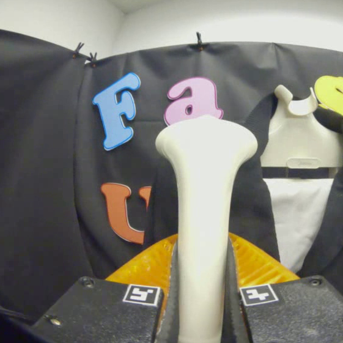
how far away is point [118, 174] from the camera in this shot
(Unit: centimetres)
79.2

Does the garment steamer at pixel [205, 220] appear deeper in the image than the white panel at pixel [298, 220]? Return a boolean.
false

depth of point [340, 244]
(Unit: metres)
0.162

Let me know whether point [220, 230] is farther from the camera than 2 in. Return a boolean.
true

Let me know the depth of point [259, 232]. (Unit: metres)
0.203

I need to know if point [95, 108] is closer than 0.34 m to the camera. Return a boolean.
false

